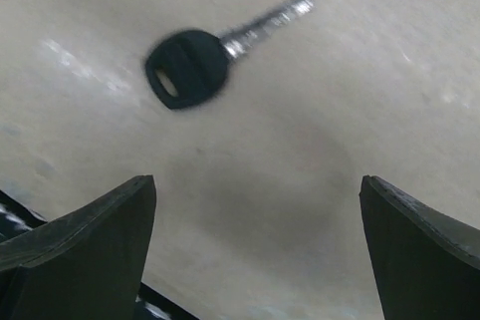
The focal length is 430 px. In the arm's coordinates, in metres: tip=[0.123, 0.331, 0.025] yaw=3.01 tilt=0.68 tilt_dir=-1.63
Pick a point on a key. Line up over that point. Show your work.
Key: pixel (191, 58)
Spot straight below the gripper: (260, 178)
Error right in the image ≈ -0.023 m
Error up in the image ≈ 0.044 m
Image right, in the arm's axes = (cos(yaw), sin(yaw)) = (cos(3.01), sin(3.01)) = (-0.991, 0.131)
Image up, in the arm's axes = (-sin(yaw), cos(yaw)) = (-0.131, -0.991)
Move = error right * image right + error up * image up = -0.023 * (-0.991, 0.131) + 0.044 * (-0.131, -0.991) = (0.017, -0.047) m
Goal = tip + move = (0.123, 0.331) + (0.017, -0.047) = (0.140, 0.284) m
Distance to move = sqrt(0.017^2 + (-0.047)^2) = 0.050 m
Lined up before moving (within 0.02 m)? 0.050 >= 0.02, so no
